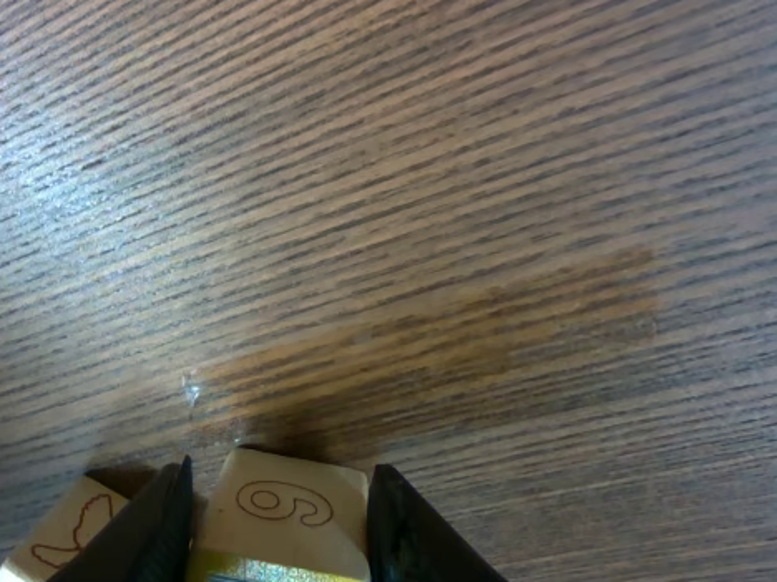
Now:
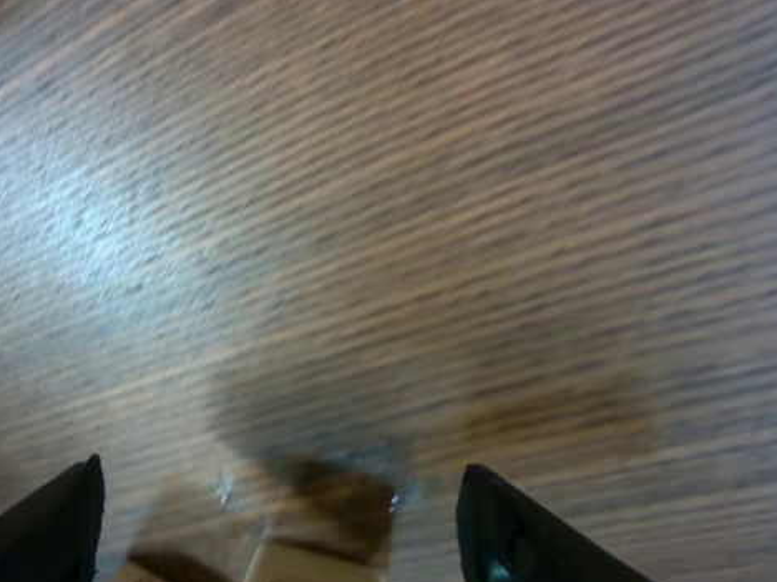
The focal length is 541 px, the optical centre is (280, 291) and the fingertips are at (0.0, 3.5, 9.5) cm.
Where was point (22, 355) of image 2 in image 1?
out of view
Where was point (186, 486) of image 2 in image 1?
[151, 390]
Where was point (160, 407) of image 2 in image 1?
[122, 300]
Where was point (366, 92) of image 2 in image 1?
out of view
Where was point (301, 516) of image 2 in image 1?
[275, 419]
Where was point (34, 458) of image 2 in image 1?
out of view
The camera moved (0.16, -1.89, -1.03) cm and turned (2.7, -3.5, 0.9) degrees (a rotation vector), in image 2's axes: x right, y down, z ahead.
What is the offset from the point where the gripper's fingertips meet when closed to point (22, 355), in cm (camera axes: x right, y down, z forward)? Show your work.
Match in image 1: out of view, so can't triangulate
Depth ≈ 12.9 cm
Right of the camera = (x - centre x) × depth / focal length = (22 - 280) × 12.9 / 541 = -6.2 cm
Down from the camera = (y - centre y) × depth / focal length = (355 - 291) × 12.9 / 541 = 1.5 cm
Offset = (right, down, depth) - fingertips = (-6.2, 1.5, 12.9) - (0.0, 3.5, 9.5) = (-6.2, -2.0, 3.4) cm
Between the fingers? no
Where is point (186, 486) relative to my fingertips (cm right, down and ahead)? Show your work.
Match in image 1: (151, 390)
Lens distortion: small
Corrected for the turn = (151, 390) rotated by (-2.7, 3.5, -0.9) degrees = (186, 417)
Disparity in y = 417 - 486 = -69 px
Pixels from centre = 417 - 291 = 126 px
Depth = (focal length × move down - pixels from centre × move ahead) / disparity = (541 × (-1.89) - 126 × (-1.03)) / (-69) = (-1022.49 - (-129.78)) / (-69) = -892.71 / (-69) = 12.9 cm
Right of the camera = (x - centre x) × depth / focal length = (186 - 280) × 12.9 / 541 = -2.2 cm
Down from the camera = (y - centre y) × depth / focal length = (486 - 291) × 12.9 / 541 = 4.6 cm
Offset = (right, down, depth) - fingertips = (-2.2, 4.6, 12.9) - (0.0, 3.5, 9.5) = (-2.2, 1.1, 3.4) cm
Between the fingers? no
